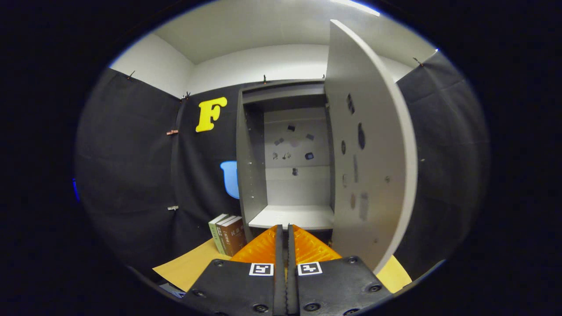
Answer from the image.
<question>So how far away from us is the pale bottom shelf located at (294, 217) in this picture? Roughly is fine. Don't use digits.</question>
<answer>fifty-seven centimetres</answer>
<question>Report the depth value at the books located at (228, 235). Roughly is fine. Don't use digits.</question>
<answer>fifty-eight centimetres</answer>
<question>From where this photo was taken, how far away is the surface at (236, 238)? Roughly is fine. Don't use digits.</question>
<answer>sixty-three centimetres</answer>
